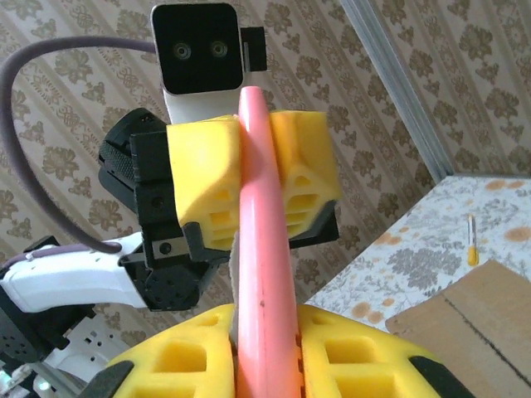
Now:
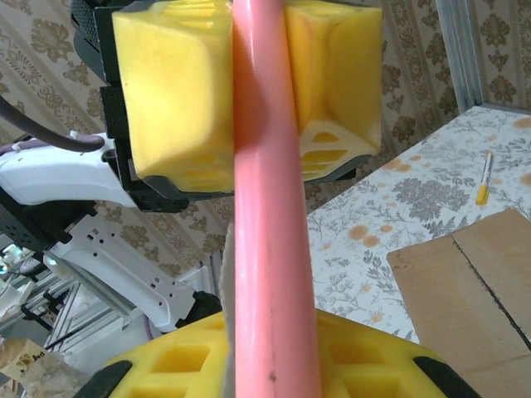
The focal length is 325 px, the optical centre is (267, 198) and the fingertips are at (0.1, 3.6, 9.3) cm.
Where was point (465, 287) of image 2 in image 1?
[465, 343]
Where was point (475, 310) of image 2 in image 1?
[480, 366]
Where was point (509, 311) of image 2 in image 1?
[512, 362]
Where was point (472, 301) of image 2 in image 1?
[474, 357]
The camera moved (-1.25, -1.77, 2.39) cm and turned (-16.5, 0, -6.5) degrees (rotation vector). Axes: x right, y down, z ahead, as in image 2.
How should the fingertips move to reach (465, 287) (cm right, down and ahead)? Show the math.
Same point in image 1: (465, 343)
Lens distortion: small
With the camera's turn undone = (465, 343) rotated by (16.5, 0, 6.5) degrees = (437, 260)
Disparity in x = 437 − 465 = -28 px
Pixels from centre = 437 − 267 = 170 px
Depth = (focal length × move right − pixels from centre × move ahead) ÷ disparity = (325 × (-1.25) − 170 × 2.39) ÷ (-28) = (-406.25 − 406.3) ÷ (-28) = -812.55 ÷ (-28) = 29.0 cm
Right of the camera ≈ 17.9 cm
Down from the camera ≈ 8.0 cm
Offset = (right, down, depth) − fingertips = (17.9, 8.0, 29.0) − (0.1, 3.6, 9.3) = (17.8, 4.4, 19.7) cm
Would the fingertips close on that exact spot? no
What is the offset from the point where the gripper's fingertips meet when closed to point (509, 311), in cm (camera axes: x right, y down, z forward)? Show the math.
Same point in image 1: (512, 362)
Lens distortion: small
With the camera's turn undone = (512, 362) rotated by (16.5, 0, 6.5) degrees = (474, 280)
Disparity in x = 474 − 509 = -35 px
Pixels from centre = 474 − 267 = 207 px
Depth = (focal length × move right − pixels from centre × move ahead) ÷ disparity = (325 × (-1.25) − 207 × 2.39) ÷ (-35) = (-406.25 − 494.73) ÷ (-35) = -900.98 ÷ (-35) = 25.7 cm
Right of the camera ≈ 19.4 cm
Down from the camera ≈ 9.0 cm
Offset = (right, down, depth) − fingertips = (19.4, 9.0, 25.7) − (0.1, 3.6, 9.3) = (19.3, 5.4, 16.4) cm
Would the fingertips close on that exact spot? no
